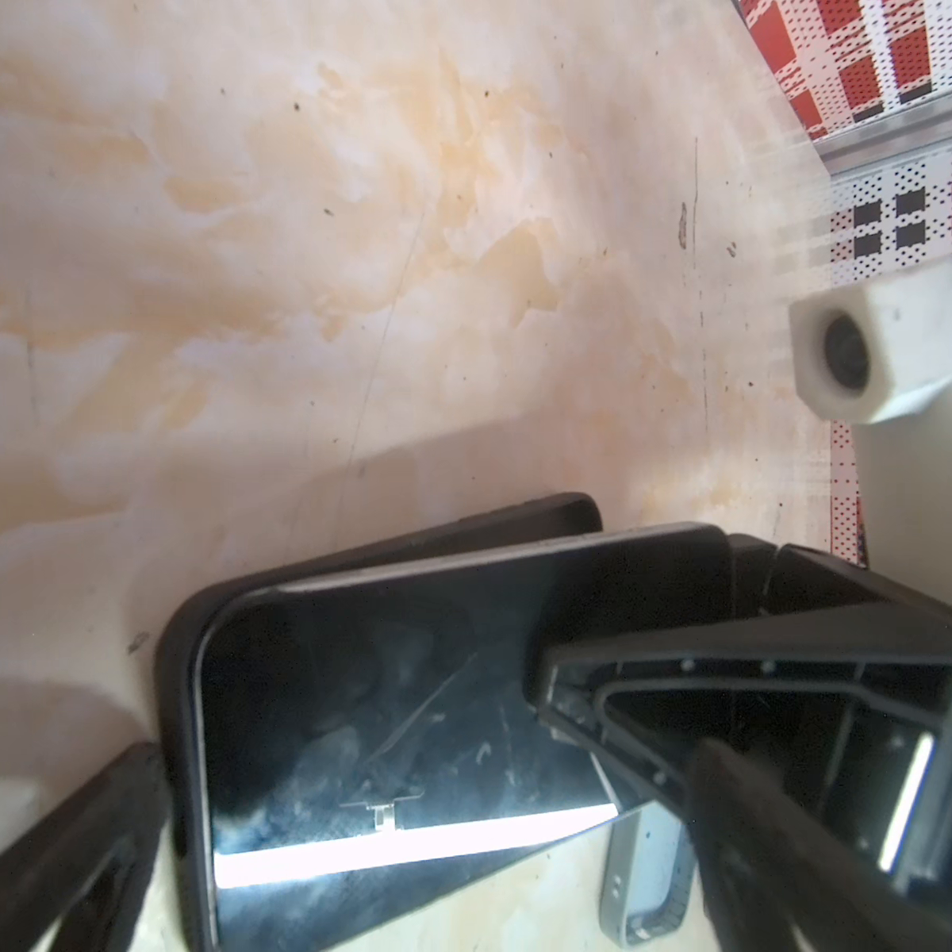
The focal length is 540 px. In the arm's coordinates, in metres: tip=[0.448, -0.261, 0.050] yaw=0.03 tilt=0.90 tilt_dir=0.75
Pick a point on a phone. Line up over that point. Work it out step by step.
Phone: pixel (378, 726)
Where the gripper would land: (345, 742)
Gap right in the image ≈ 0.008 m
Gap up in the image ≈ 0.002 m
Image right, in the arm's axes = (cos(yaw), sin(yaw)) = (cos(0.03), sin(0.03)) = (1.000, 0.030)
Image up, in the arm's axes = (-sin(yaw), cos(yaw)) = (-0.030, 1.000)
Move = gap right * image right + gap up * image up = 0.008 * (1.000, 0.030) + 0.002 * (-0.030, 1.000) = (0.008, 0.002) m
Goal = tip + move = (0.448, -0.261) + (0.008, 0.002) = (0.456, -0.259) m
Distance to move = sqrt(0.008^2 + 0.002^2) = 0.008 m
Lined up before the move (within 0.02 m)? 0.008 < 0.02, so yes
